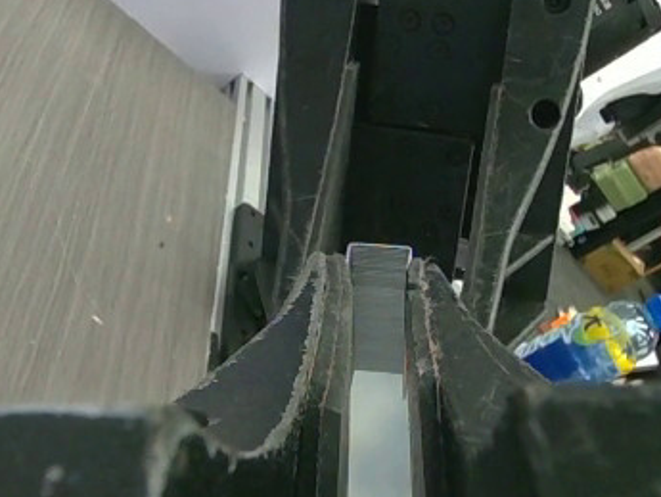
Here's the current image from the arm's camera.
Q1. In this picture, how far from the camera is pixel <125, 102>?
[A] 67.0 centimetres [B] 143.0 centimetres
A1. A

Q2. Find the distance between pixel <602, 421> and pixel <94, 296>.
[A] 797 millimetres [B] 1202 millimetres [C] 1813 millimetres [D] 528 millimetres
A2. D

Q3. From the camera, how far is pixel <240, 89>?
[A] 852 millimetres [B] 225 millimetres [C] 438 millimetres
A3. A

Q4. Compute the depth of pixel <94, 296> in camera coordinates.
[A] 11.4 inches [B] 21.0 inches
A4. B

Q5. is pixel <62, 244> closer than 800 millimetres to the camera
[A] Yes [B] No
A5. A

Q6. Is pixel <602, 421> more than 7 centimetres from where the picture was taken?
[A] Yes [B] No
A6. B

